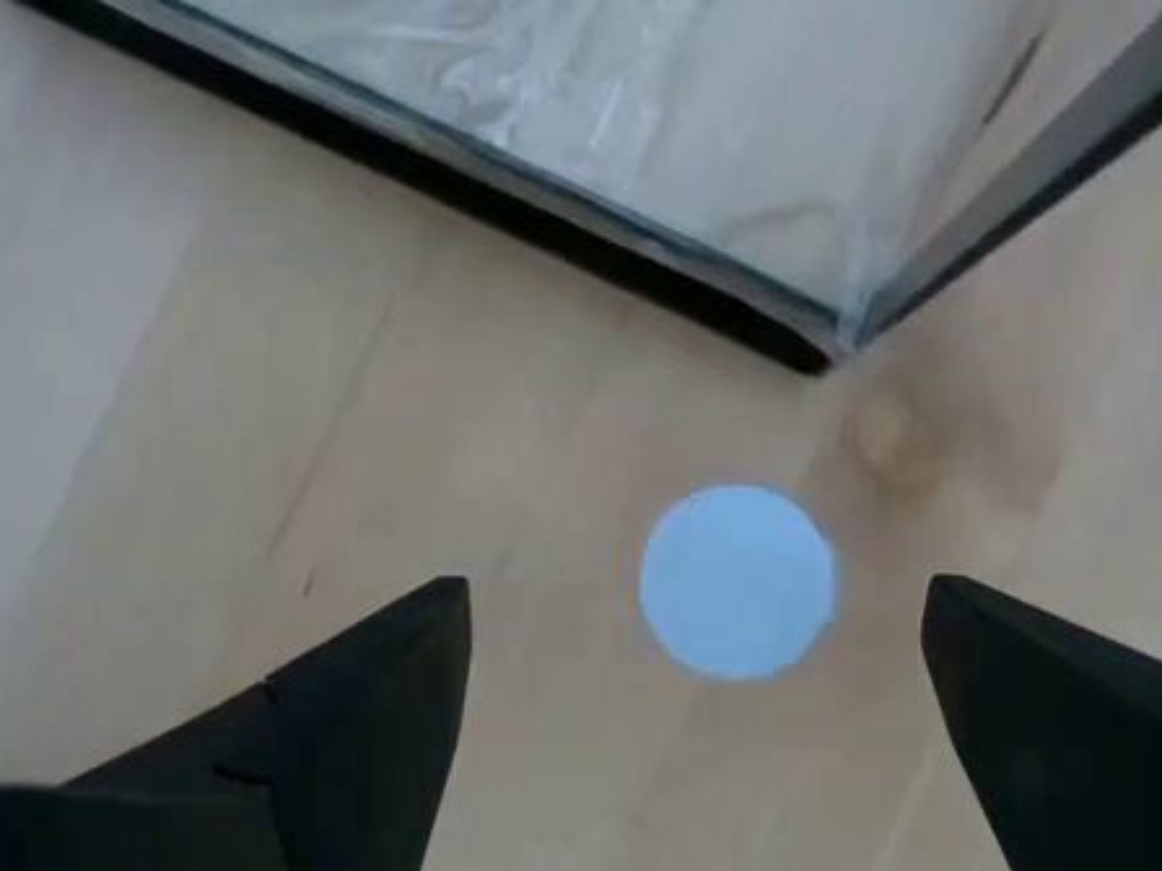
Q1. Estimate the camera's range to the white cap. Use cm. No need to be exact.
A1. 11 cm

Q2. Not the length, the width: how wide is the white cap (cm)? No need to be exact.
A2. 3 cm

